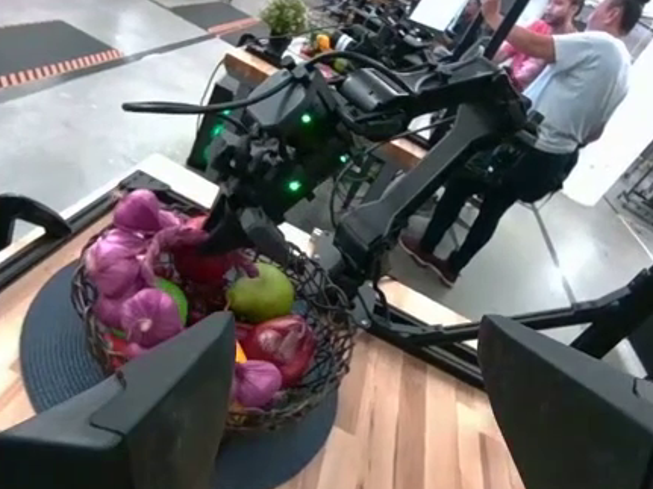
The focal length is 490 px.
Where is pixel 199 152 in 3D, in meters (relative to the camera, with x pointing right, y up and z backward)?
(-0.593, 0.429, -2.284)

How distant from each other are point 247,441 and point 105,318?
206mm

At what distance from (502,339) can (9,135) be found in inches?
100.53

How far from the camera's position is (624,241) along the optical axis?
194.78 inches

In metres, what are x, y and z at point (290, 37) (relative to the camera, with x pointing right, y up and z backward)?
(-0.131, 0.744, -1.766)

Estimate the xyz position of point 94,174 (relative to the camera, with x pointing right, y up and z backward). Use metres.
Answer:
(-1.046, 0.314, -2.201)

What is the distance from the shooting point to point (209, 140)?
7.225 feet

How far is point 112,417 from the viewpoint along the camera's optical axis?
6.1cm

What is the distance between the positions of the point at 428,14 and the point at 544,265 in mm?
2048

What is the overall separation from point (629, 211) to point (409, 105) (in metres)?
6.02

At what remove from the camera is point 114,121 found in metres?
2.63

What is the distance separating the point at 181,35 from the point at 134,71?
1.10 metres

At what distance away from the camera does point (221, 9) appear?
5175 millimetres

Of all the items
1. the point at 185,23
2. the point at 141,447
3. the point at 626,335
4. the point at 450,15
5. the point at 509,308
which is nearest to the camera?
the point at 141,447

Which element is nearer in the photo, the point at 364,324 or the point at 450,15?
the point at 364,324

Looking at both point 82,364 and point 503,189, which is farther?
point 503,189

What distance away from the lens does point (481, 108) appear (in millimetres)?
561

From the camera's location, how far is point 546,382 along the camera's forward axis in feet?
0.26

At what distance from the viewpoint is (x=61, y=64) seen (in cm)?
283.7

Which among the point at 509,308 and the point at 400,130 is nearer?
the point at 400,130

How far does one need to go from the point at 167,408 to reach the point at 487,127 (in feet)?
1.79

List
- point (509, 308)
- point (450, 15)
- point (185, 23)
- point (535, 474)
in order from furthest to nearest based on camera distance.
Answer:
1. point (185, 23)
2. point (509, 308)
3. point (450, 15)
4. point (535, 474)

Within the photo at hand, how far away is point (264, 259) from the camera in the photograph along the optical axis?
733 mm
